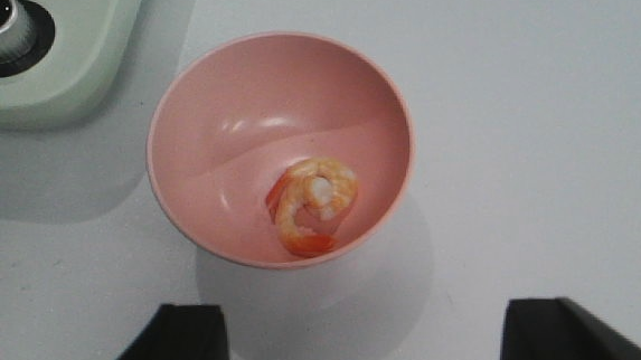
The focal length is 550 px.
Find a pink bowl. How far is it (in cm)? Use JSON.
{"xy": [270, 101], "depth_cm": 33.0}
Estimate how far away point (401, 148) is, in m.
0.296
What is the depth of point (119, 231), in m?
0.323
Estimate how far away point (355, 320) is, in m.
0.309
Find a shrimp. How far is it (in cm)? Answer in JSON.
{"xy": [321, 185], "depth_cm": 30.5}
